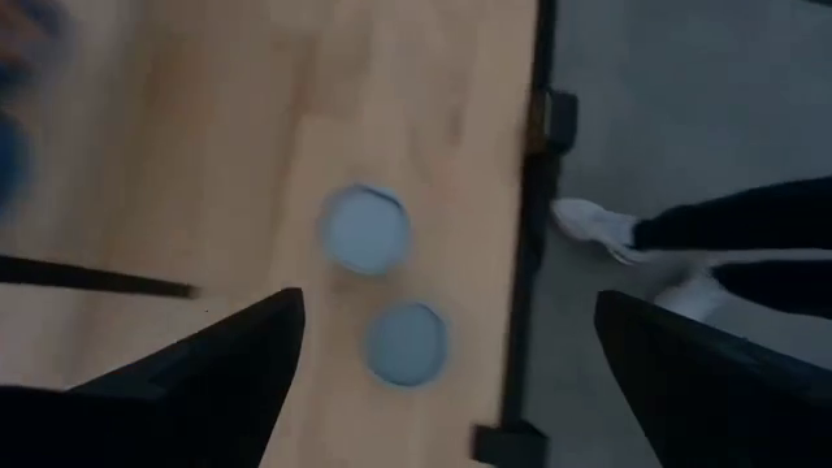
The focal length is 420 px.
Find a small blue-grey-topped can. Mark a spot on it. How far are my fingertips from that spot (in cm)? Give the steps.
Where the fingertips would meet: at (457, 311), depth ≈ 11.0 cm
Small blue-grey-topped can: at (365, 228), depth ≈ 30.5 cm
Forward = object depth − fingertip depth = 30.5 − 11.0 = 19.5 cm
Right of the fingertips ≈ -4.8 cm
Down from the fingertips ≈ -2.6 cm
Straight-line distance = √(forward² + right² + down²) = √(19.5² + (-4.8)² + (-2.6)²) = 20.2 cm
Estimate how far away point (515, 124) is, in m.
0.39
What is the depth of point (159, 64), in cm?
35.7
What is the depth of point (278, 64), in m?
0.37
